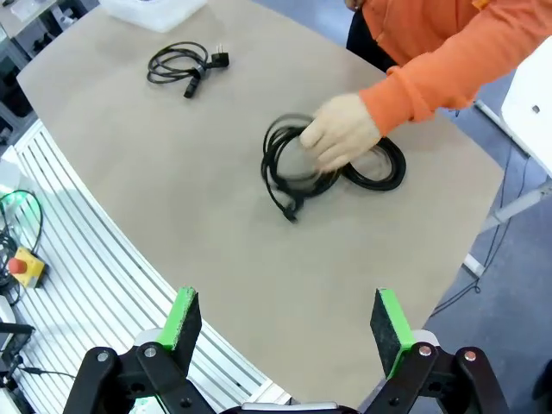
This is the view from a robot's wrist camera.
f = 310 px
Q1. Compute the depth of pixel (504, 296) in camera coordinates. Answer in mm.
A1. 1306 mm

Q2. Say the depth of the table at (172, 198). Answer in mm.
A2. 519 mm

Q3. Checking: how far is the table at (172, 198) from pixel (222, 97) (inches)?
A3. 8.9 in

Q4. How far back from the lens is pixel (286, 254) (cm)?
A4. 49.0 cm

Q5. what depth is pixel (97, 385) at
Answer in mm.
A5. 74 mm

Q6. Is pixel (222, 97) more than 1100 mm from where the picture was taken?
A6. No

